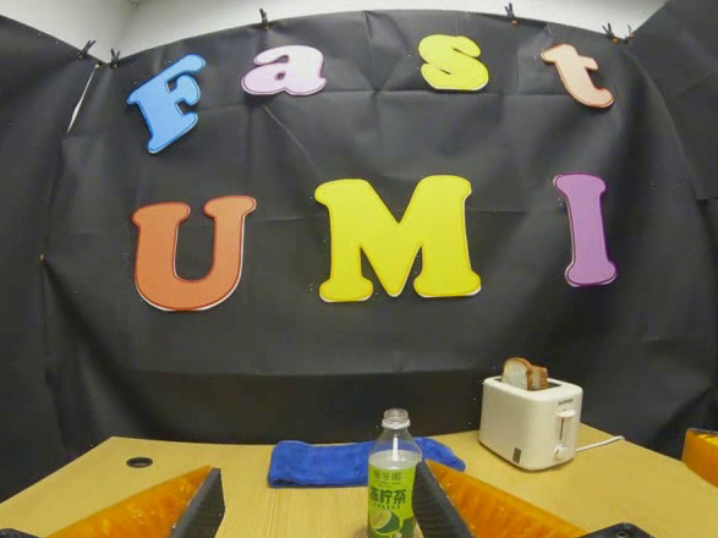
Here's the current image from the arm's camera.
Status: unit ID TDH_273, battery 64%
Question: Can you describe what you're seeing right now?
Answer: I see a light wooden table with a green-labelled drink bottle between my gripper fingers, a blue cloth and a white toaster holding bread, in front of a black backdrop with colourful letters.

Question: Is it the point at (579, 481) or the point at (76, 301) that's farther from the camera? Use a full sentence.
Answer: Of the point at (579, 481) and the point at (76, 301), the one farther from the camera is the point at (76, 301).

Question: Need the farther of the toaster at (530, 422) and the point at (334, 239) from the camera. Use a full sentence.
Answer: Of the toaster at (530, 422) and the point at (334, 239), the camera is farther from the point at (334, 239).

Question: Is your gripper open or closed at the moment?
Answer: Open, at least partly.

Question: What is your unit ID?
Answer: TDH_273

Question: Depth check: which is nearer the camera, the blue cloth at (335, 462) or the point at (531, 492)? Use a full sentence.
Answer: Of the blue cloth at (335, 462) and the point at (531, 492), the shallower in depth is the point at (531, 492).

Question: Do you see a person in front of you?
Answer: No.

